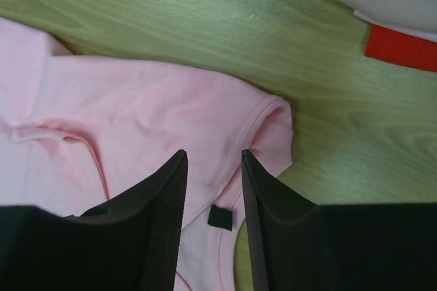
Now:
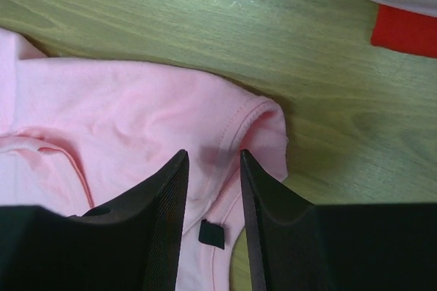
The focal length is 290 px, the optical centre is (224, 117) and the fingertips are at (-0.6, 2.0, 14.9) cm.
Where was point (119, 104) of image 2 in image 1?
[141, 99]
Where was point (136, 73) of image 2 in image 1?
[160, 72]
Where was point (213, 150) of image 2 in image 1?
[230, 140]
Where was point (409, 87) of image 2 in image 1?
[393, 91]
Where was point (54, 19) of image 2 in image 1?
[83, 21]
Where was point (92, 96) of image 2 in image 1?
[116, 92]
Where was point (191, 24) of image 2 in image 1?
[212, 32]
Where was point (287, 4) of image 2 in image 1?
[297, 19]
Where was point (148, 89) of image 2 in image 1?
[170, 86]
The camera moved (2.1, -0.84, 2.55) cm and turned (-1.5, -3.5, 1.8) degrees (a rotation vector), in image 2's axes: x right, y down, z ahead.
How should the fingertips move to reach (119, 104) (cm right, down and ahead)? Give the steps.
In image 1: (141, 99)
Lens distortion: small
Without the rotation = (141, 99) rotated by (1.5, 3.5, -1.8) degrees = (159, 94)
Parallax in x = 159 - 119 = 40 px
Pixels from centre = 159 - 224 = -65 px
Depth = (focal length * move right - pixels from centre * move ahead) / parallax = (290 * 2.1 - (-65) * 2.55) / 40 = (609 - (-165.75)) / 40 = 774.75 / 40 = 19.4 cm
Right of the camera = (x - centre x) * depth / focal length = (119 - 224) * 19.4 / 290 = -7.0 cm
Down from the camera = (y - centre y) * depth / focal length = (104 - 117) * 19.4 / 290 = -0.9 cm
Offset = (right, down, depth) - fingertips = (-7.0, -0.9, 19.4) - (-0.6, 2.0, 14.9) = (-6.4, -2.9, 4.5) cm
Would the fingertips close on that exact spot? no
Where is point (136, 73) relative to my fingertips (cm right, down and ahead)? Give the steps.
In image 1: (160, 72)
Lens distortion: small
Without the rotation = (160, 72) rotated by (1.5, 3.5, -1.8) degrees = (177, 67)
Parallax in x = 177 - 136 = 41 px
Pixels from centre = 177 - 224 = -47 px
Depth = (focal length * move right - pixels from centre * move ahead) / parallax = (290 * 2.1 - (-47) * 2.55) / 41 = (609 - (-119.85)) / 41 = 728.85 / 41 = 17.8 cm
Right of the camera = (x - centre x) * depth / focal length = (136 - 224) * 17.8 / 290 = -5.4 cm
Down from the camera = (y - centre y) * depth / focal length = (73 - 117) * 17.8 / 290 = -2.7 cm
Offset = (right, down, depth) - fingertips = (-5.4, -2.7, 17.8) - (-0.6, 2.0, 14.9) = (-4.8, -4.7, 2.9) cm
Would the fingertips close on that exact spot? no
